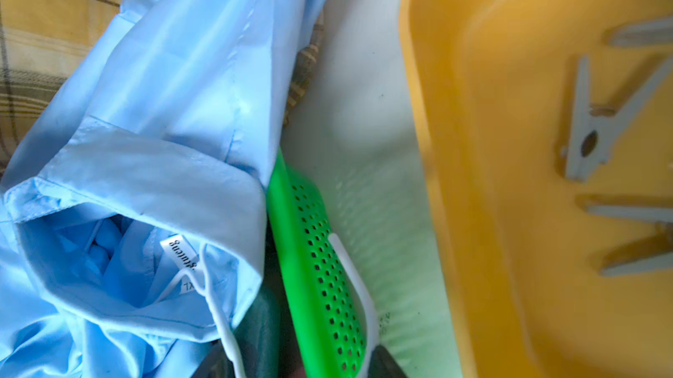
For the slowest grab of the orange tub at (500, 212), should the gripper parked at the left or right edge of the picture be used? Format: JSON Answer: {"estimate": "left"}
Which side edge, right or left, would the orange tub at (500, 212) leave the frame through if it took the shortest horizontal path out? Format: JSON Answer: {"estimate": "right"}
